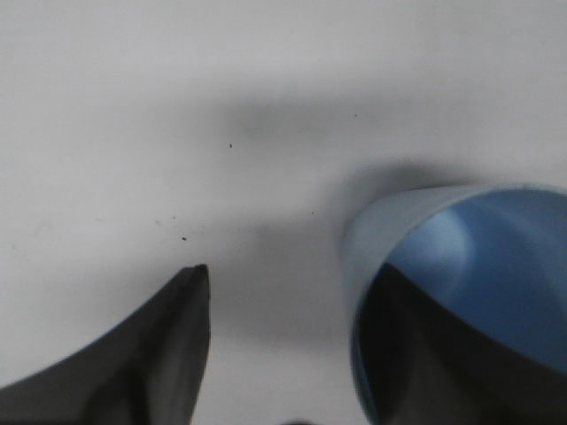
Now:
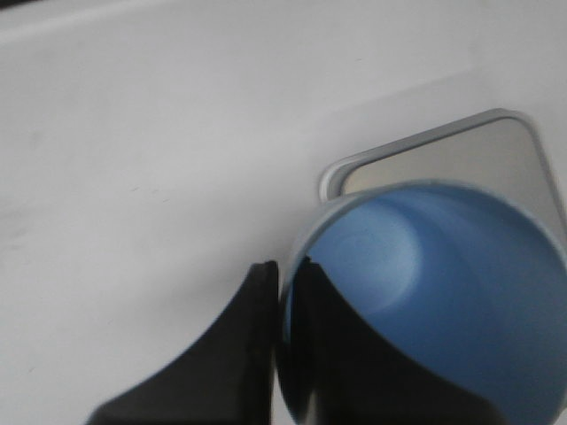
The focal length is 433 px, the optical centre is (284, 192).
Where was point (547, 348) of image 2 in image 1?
out of view
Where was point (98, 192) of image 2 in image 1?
out of view
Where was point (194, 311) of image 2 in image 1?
[448, 150]
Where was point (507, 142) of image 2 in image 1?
out of view
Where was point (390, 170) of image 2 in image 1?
out of view
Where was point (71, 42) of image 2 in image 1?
out of view
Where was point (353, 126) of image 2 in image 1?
out of view
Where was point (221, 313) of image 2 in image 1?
on the gripper
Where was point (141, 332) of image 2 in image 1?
[368, 156]
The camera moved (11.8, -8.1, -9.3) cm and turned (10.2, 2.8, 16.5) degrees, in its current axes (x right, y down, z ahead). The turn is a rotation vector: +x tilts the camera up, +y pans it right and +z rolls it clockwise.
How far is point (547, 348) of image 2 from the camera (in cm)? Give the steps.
Match in image 1: out of view, so can't triangulate
Estimated depth ≈ 14.4 cm
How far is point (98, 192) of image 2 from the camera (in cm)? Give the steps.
Match in image 1: out of view, so can't triangulate
Estimated depth ≈ 28.7 cm
